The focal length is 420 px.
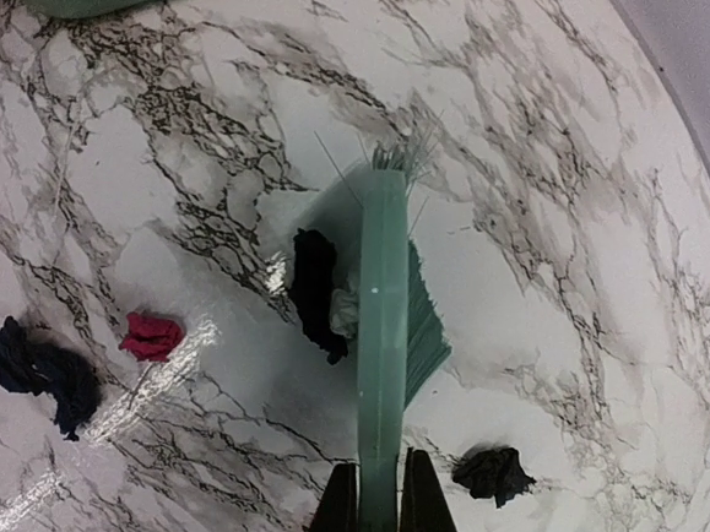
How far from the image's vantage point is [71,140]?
0.511ft

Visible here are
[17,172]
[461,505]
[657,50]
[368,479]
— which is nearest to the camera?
[368,479]

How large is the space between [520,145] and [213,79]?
0.160 meters

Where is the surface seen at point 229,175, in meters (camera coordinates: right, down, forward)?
(-0.054, -0.039, 0.174)

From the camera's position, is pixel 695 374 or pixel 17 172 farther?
pixel 695 374

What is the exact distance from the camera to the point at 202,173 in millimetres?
171

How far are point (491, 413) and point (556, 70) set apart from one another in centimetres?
20.4

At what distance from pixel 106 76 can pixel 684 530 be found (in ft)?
1.867

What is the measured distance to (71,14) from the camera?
0.473ft

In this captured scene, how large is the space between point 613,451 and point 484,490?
0.114 m

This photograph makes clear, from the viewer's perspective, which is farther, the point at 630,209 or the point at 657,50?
the point at 657,50

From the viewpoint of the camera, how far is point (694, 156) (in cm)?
25.8

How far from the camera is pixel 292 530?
0.178 m

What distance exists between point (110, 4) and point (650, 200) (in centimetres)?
33.8

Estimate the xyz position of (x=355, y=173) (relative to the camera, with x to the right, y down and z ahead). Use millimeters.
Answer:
(0, -42, 188)

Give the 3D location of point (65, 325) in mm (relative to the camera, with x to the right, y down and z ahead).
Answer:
(-127, 26, 155)

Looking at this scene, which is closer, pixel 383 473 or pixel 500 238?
pixel 383 473

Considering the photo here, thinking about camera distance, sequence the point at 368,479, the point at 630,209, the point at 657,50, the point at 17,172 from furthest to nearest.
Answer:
the point at 657,50, the point at 630,209, the point at 17,172, the point at 368,479

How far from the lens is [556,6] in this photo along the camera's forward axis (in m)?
0.223

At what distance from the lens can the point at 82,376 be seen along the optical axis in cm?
15.6

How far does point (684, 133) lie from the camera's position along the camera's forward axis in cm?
25.6

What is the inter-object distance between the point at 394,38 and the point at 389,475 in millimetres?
196

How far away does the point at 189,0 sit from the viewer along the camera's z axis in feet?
0.552
